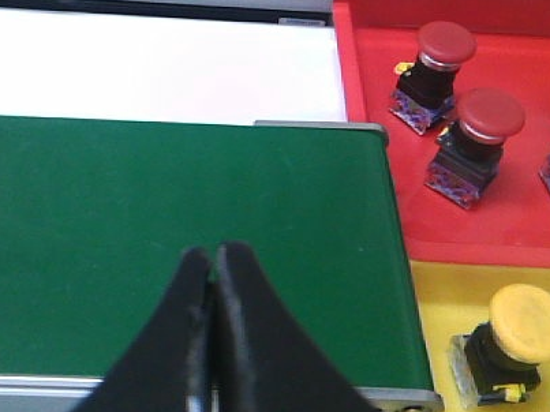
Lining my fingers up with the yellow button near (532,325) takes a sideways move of 6in to the right.
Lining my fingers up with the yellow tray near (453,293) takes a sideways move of 5in to the right.
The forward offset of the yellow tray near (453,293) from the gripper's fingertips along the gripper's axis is 9in.
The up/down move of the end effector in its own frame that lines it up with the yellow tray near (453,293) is 6in down.
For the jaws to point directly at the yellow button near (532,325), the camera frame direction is down.
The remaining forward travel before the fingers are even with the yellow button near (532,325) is 6in.
